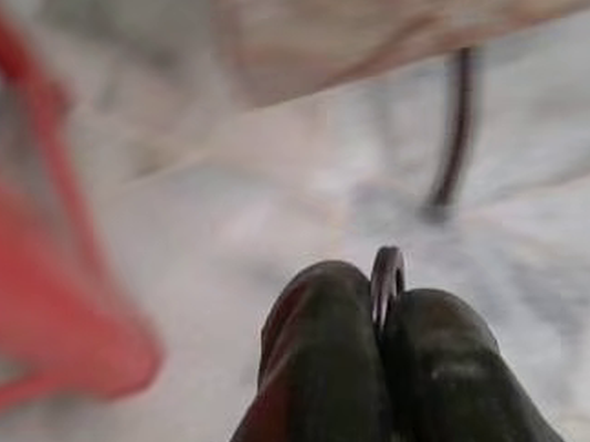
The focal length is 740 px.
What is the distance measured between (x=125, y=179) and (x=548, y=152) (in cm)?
45.8

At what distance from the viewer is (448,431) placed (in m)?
0.06

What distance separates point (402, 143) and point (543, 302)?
0.733ft

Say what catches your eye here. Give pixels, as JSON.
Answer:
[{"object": "tiny dark ring", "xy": [386, 276]}]

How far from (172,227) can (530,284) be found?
37.4 cm

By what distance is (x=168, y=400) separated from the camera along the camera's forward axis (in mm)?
678

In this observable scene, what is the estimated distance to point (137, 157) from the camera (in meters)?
0.80

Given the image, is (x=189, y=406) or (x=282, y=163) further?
(x=282, y=163)

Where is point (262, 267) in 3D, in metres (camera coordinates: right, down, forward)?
(-0.033, 0.049, 0.745)

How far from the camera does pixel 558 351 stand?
72.6cm

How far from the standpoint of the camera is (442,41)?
55.1cm

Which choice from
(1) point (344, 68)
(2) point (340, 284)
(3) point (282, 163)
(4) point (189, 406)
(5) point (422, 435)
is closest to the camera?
(5) point (422, 435)

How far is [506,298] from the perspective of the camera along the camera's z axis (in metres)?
0.74

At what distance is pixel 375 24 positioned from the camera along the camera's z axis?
503mm

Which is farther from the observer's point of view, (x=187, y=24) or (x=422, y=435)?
(x=187, y=24)

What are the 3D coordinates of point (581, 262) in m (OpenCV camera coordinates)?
(0.303, 0.044, 0.762)

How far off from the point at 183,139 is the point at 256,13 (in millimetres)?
376

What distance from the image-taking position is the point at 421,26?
20.69 inches
